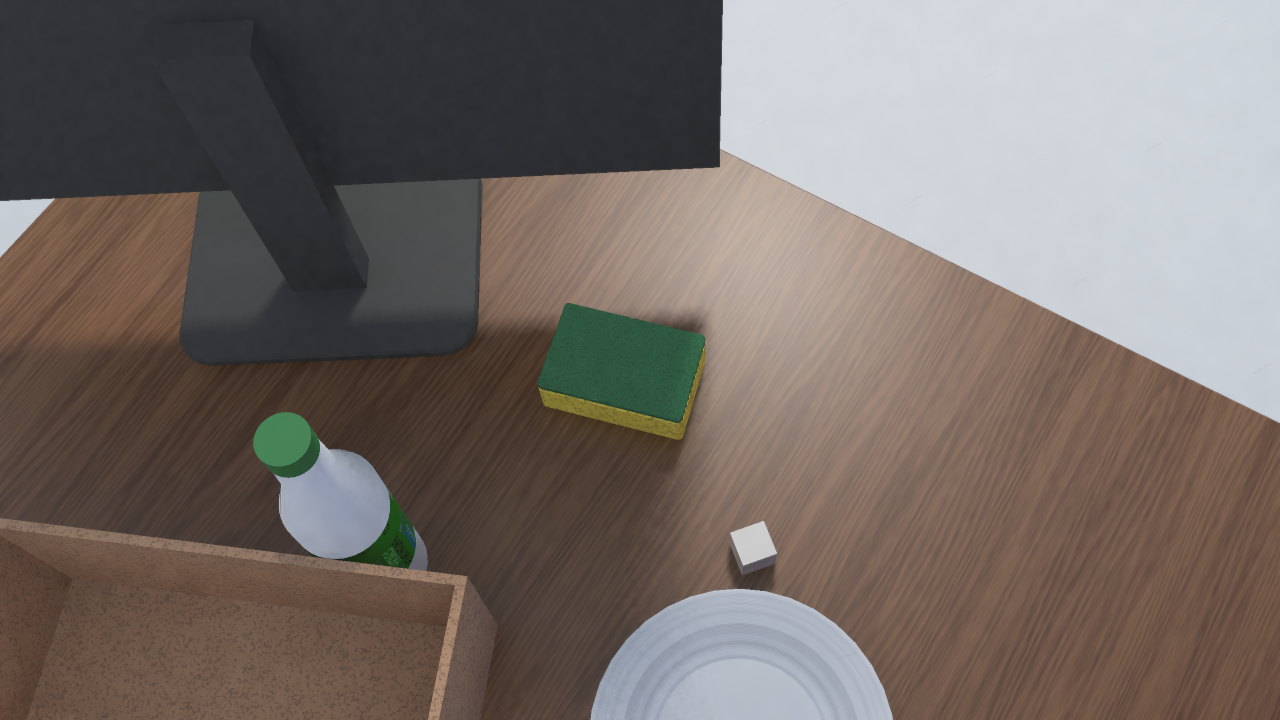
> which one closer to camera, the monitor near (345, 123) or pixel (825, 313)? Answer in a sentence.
The monitor near (345, 123) is closer.
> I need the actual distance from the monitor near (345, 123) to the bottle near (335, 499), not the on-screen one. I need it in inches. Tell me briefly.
9.7 inches
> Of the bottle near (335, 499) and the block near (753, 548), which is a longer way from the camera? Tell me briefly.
The block, I'd say.
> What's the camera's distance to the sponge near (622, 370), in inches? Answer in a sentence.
It's 34.6 inches away.
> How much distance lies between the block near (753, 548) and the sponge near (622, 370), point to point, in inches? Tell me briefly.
Best guess: 5.9 inches.
